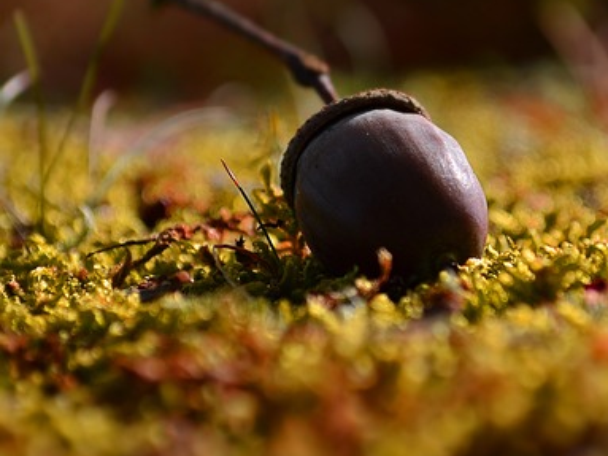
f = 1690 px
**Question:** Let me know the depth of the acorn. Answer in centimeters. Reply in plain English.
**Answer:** Roughly 14.6cm from the viewpoint.

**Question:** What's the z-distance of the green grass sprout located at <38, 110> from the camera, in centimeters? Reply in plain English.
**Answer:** I'd estimate 17.4cm.

